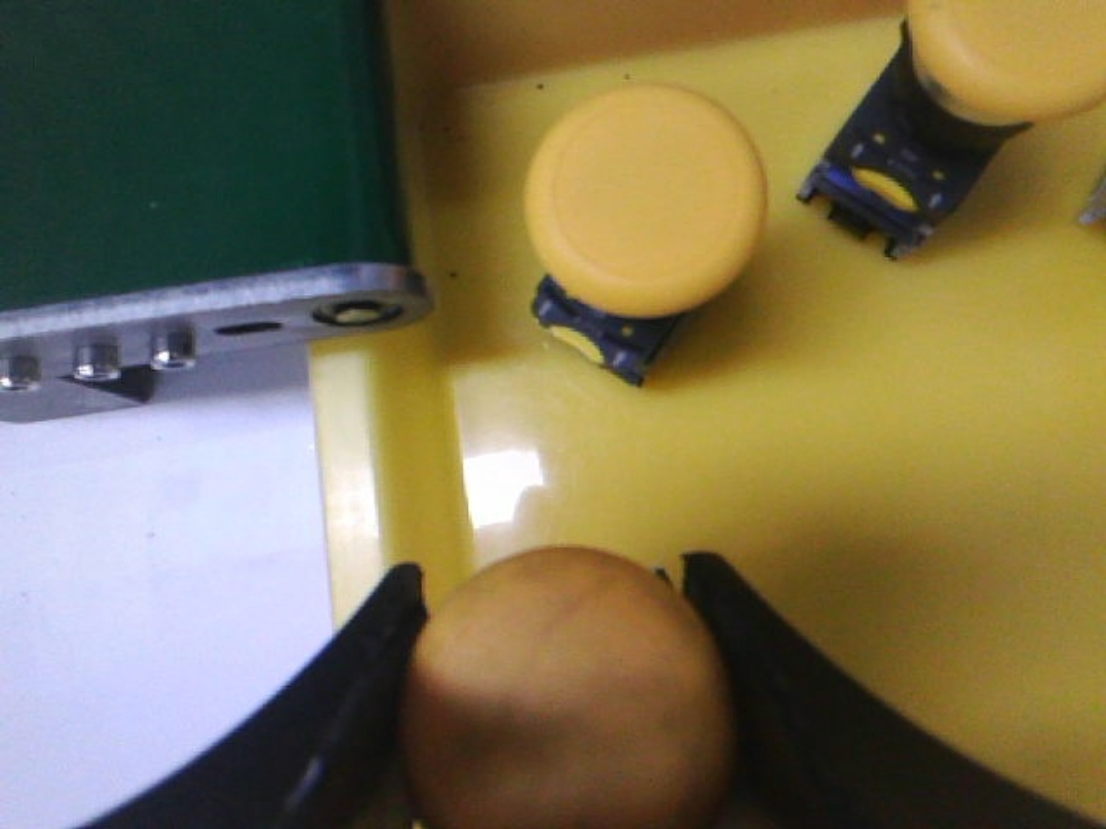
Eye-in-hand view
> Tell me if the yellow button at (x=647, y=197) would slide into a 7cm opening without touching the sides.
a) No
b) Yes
b
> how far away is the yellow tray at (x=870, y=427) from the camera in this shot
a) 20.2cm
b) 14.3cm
a
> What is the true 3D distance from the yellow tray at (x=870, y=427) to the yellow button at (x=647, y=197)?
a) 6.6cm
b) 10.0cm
b
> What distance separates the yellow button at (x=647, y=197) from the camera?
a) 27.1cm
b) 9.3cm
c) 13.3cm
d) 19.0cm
c
